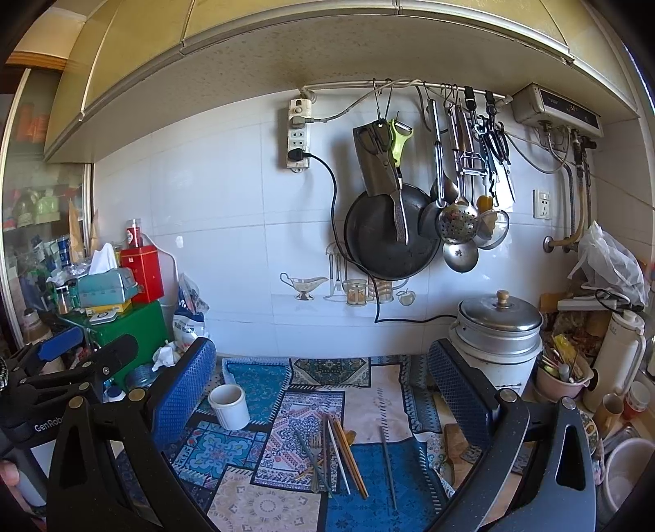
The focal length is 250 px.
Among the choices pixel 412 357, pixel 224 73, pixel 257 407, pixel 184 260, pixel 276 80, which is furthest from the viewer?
pixel 184 260

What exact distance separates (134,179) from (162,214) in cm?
22.0

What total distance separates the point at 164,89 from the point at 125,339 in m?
0.624

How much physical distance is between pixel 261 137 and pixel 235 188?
0.541 ft

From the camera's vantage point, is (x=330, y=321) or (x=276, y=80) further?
(x=330, y=321)

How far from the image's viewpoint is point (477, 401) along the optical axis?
0.065 meters

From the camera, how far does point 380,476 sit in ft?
1.215

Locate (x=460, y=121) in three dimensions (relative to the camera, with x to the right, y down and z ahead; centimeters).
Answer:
(32.9, -34.9, 45.0)

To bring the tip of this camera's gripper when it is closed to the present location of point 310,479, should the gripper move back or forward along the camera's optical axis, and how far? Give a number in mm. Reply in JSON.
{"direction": "forward", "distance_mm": 248}

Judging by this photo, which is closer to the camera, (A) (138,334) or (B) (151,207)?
(A) (138,334)

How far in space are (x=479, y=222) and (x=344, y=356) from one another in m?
0.531

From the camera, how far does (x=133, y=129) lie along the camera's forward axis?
0.575 meters

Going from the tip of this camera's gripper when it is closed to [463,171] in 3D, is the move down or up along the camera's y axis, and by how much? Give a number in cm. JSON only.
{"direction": "up", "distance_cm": 25.5}

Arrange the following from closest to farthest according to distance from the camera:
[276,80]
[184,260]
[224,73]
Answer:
[224,73] < [276,80] < [184,260]

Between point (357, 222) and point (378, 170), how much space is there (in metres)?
0.130

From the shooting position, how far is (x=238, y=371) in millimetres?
768

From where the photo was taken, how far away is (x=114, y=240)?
31.04 inches

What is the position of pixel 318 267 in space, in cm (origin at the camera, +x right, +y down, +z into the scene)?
(-0.5, -0.7, 68.4)

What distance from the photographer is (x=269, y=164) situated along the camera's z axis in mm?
637

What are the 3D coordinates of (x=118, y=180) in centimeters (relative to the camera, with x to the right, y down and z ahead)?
(-81.4, -36.3, 72.7)

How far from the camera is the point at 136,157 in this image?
0.693 m

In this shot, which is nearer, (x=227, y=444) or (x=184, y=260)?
(x=227, y=444)

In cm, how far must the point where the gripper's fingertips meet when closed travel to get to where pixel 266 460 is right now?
49.3

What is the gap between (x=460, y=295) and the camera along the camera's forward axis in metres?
0.639

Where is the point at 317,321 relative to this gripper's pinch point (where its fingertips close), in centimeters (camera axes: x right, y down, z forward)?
(-0.8, 11.0, 59.1)

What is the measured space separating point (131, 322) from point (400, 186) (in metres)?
0.836

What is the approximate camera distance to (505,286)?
609 millimetres
